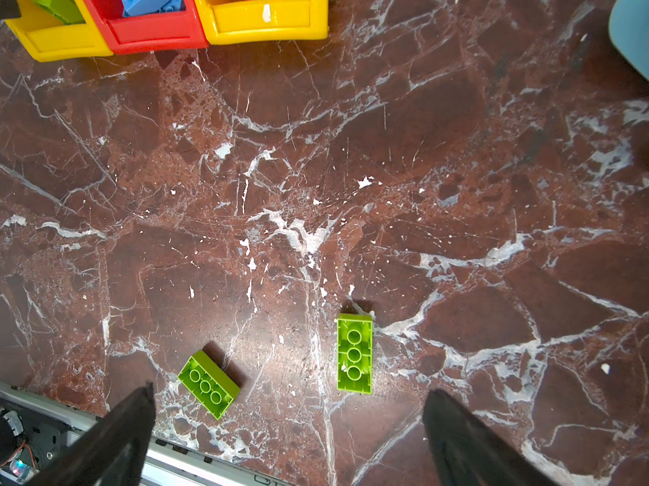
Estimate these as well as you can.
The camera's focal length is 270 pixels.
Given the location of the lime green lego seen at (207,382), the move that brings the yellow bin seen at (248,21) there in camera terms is 5.0 cm left, 33.4 cm down and 4.6 cm forward.
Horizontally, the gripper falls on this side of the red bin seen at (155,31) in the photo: right
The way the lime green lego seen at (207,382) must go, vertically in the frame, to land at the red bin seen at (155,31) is up.
